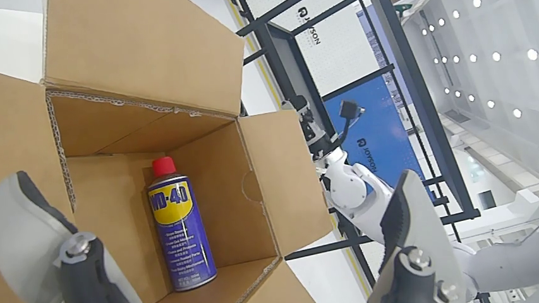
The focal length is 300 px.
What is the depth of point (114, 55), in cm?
25.3
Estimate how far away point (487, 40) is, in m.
4.884
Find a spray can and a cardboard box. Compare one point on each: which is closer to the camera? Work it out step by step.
Spray can: at (173, 204), depth: about 43.7 cm
Cardboard box: at (142, 75), depth: about 28.5 cm
Comparison: 28.5 < 43.7
Closer: cardboard box
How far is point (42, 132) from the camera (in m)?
0.190
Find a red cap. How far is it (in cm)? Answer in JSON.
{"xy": [162, 165], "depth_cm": 45.3}
